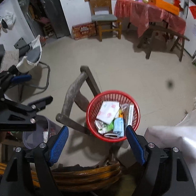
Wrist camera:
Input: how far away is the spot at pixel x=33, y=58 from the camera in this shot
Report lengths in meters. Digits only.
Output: 0.727
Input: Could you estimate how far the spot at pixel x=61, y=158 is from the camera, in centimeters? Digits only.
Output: 63.5
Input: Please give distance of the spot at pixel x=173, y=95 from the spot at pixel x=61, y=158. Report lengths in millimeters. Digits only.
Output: 1320
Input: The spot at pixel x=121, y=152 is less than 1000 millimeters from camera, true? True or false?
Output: true
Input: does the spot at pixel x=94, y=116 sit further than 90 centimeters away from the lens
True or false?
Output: false
